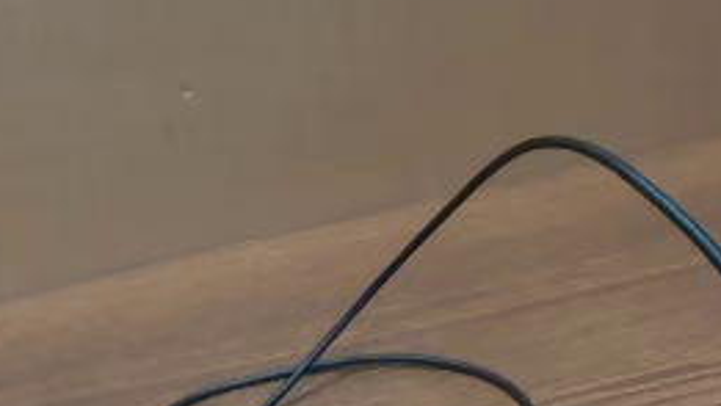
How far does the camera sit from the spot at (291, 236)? around 64.0 cm
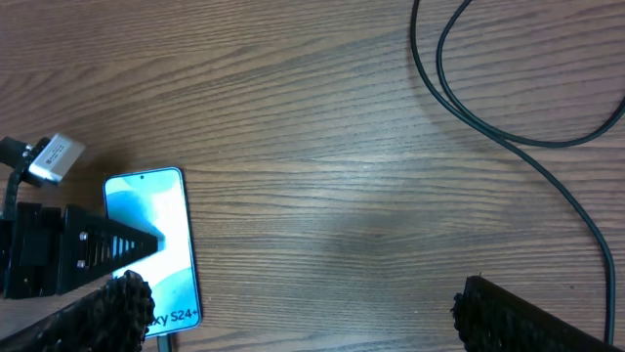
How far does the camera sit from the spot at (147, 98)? around 34.0 cm
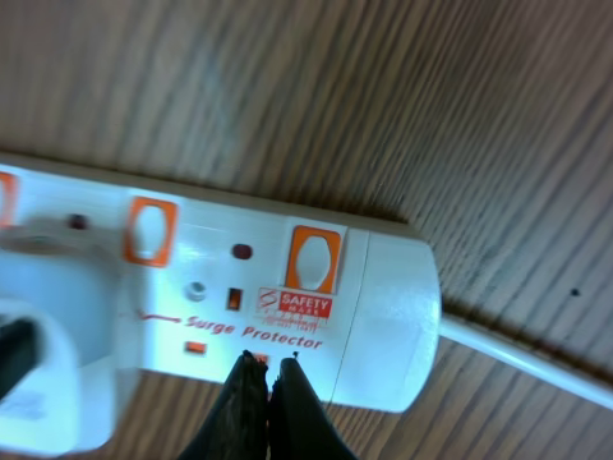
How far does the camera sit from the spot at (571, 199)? around 15.8 cm
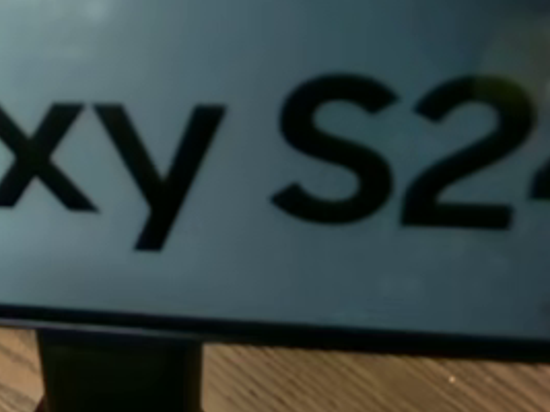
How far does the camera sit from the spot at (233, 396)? around 20.6 cm
